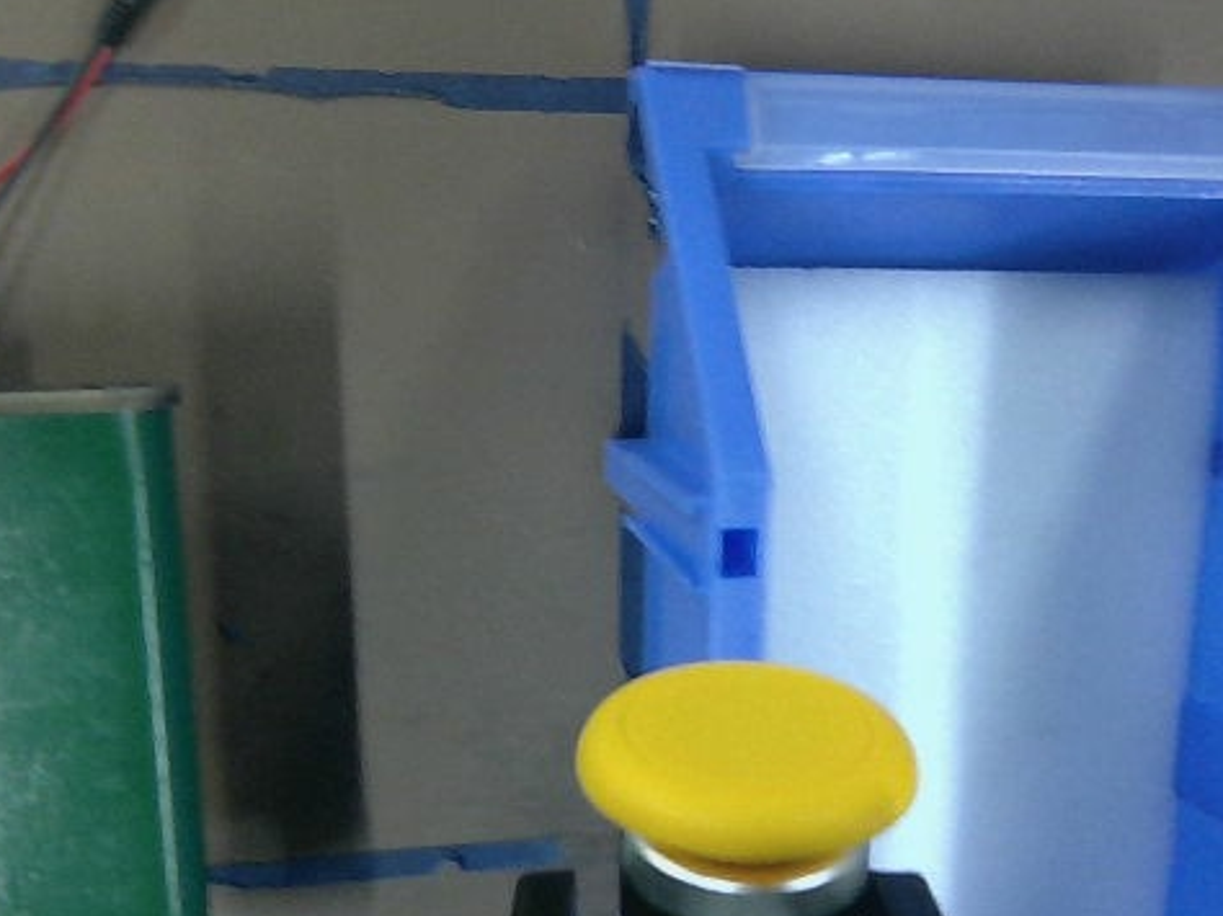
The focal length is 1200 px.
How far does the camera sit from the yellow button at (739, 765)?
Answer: 14.8cm
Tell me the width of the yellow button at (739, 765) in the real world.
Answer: 4.2cm
